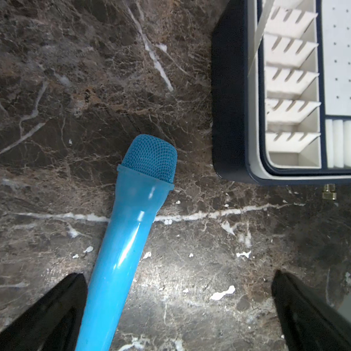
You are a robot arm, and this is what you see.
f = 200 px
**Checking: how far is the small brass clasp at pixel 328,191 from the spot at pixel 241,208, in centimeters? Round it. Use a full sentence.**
The small brass clasp at pixel 328,191 and the spot at pixel 241,208 are 12cm apart.

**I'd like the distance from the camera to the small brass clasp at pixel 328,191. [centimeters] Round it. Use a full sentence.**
The camera sees the small brass clasp at pixel 328,191 at a depth of 25cm.

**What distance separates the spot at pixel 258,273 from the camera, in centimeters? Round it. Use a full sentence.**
The range from the camera to the spot at pixel 258,273 is 23cm.

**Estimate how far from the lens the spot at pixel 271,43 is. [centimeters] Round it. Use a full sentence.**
The distance between the camera and the spot at pixel 271,43 comes out to 15cm.

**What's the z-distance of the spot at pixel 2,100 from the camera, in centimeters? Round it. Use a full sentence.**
The spot at pixel 2,100 has a depth from the camera of 17cm.

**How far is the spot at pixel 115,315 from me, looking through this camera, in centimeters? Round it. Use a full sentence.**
The distance from the camera to the spot at pixel 115,315 is 16cm.

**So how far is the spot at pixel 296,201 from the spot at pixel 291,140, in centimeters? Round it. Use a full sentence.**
In the real scene, the spot at pixel 296,201 and the spot at pixel 291,140 are separated by 11cm, point to point.

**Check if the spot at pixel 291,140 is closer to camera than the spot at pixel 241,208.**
yes

